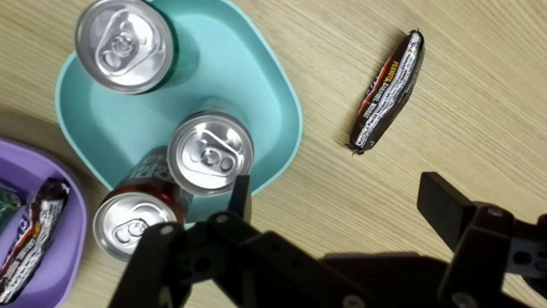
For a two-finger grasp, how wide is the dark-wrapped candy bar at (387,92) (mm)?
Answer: 38 mm
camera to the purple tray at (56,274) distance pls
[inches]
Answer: 12.1 in
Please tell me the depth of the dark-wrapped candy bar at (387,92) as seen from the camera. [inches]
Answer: 11.4 in
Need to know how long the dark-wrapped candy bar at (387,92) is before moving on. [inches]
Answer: 4.7 in
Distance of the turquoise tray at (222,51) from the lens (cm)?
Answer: 28.3 cm
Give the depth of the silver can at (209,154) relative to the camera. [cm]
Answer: 19.7 cm
